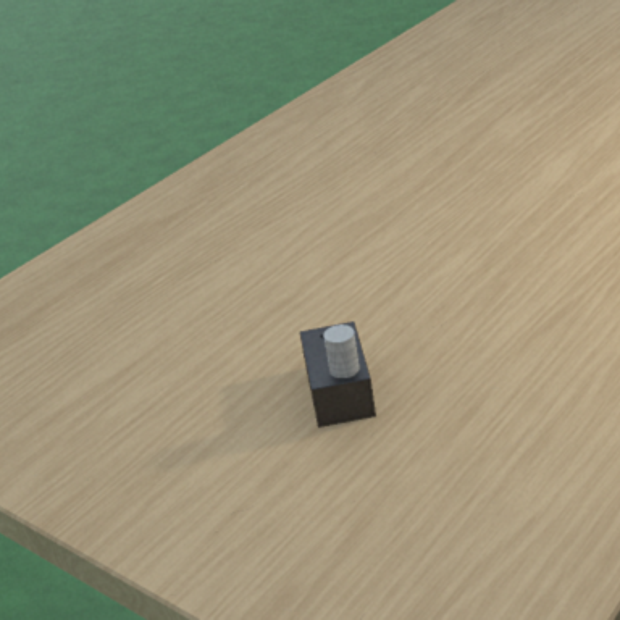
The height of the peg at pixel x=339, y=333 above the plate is 0.029 m.
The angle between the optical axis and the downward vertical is 57°.
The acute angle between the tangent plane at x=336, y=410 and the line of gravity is 0°.
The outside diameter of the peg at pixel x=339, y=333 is 0.020 m.
